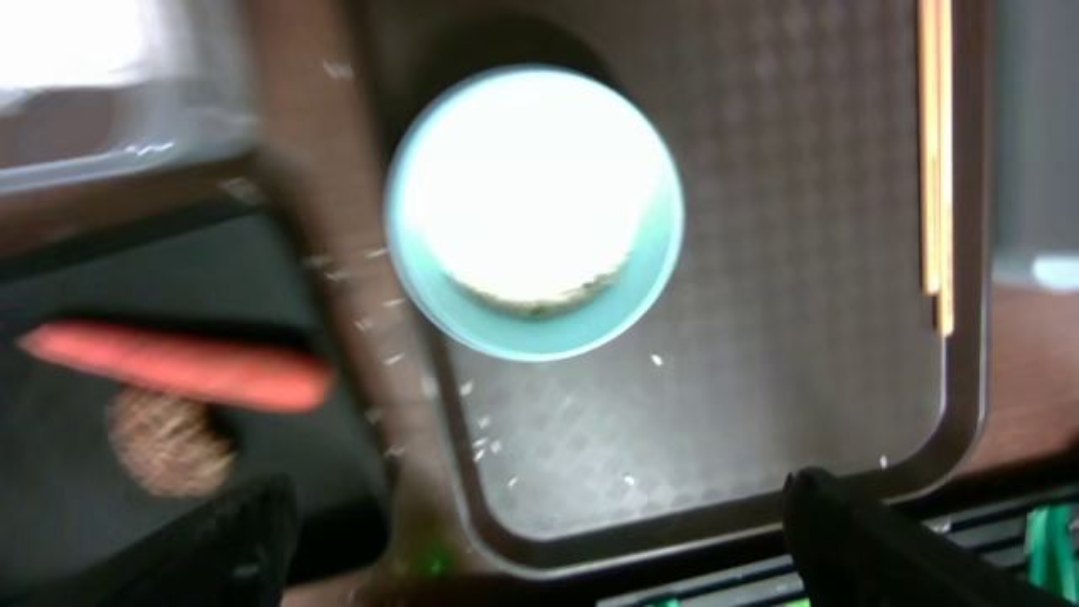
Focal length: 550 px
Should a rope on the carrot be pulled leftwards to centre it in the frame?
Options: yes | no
no
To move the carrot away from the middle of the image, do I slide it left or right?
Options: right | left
left
